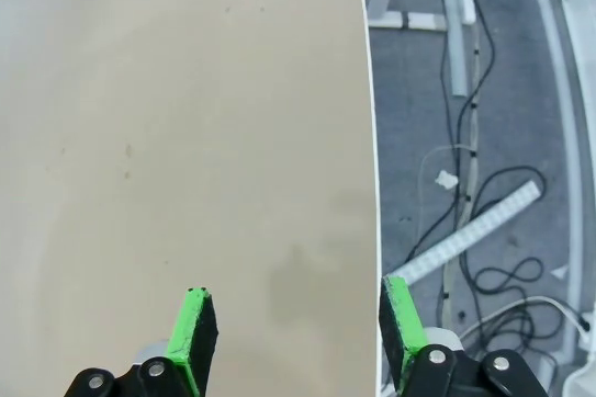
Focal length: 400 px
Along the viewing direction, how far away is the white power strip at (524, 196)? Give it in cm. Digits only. 117.3
